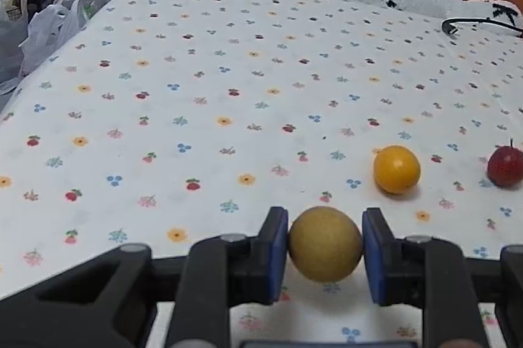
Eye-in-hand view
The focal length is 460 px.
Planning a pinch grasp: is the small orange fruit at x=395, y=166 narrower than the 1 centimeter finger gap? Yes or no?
No.
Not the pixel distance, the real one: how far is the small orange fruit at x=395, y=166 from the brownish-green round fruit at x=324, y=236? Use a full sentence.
The brownish-green round fruit at x=324, y=236 lies at a distance from the small orange fruit at x=395, y=166 of about 9.2 centimeters.
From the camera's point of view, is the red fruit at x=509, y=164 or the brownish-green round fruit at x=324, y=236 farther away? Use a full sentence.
Out of the brownish-green round fruit at x=324, y=236 and the red fruit at x=509, y=164, the one further from the camera is the red fruit.
